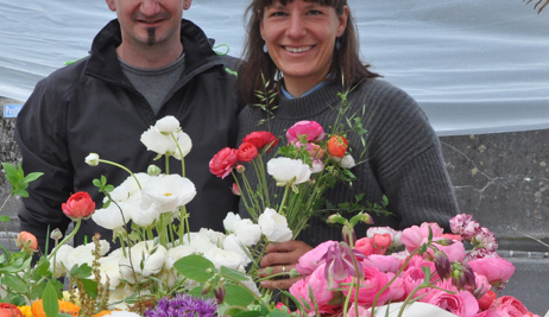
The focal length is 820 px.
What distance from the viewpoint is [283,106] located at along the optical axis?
1.78 meters

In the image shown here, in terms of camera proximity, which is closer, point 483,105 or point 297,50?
point 297,50

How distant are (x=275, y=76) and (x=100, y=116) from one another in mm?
517

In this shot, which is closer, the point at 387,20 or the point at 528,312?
the point at 528,312

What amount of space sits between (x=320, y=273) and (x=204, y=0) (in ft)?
8.04

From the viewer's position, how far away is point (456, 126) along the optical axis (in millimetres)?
3572

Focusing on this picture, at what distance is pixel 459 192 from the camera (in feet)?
25.6

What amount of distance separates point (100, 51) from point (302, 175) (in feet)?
4.16

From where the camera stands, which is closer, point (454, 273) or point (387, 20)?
point (454, 273)

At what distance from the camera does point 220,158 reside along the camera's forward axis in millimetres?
1120

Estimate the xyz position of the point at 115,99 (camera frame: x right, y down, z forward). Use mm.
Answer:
(-405, -150, 2104)

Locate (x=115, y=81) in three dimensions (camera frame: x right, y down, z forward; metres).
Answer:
(-0.40, -0.19, 2.10)

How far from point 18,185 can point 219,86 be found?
3.82ft

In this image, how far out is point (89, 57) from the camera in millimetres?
2174

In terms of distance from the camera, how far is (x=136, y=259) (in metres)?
0.87

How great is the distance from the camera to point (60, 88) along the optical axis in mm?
2137

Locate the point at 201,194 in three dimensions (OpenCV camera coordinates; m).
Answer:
(-0.18, 0.09, 1.98)

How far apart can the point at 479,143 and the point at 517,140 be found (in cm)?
37

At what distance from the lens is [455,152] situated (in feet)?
26.0

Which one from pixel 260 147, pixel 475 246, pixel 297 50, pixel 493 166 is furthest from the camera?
pixel 493 166

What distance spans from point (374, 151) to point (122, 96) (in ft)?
2.40

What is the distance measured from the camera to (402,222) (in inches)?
68.4

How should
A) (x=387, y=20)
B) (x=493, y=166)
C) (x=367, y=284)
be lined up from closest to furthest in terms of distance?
(x=367, y=284) < (x=387, y=20) < (x=493, y=166)
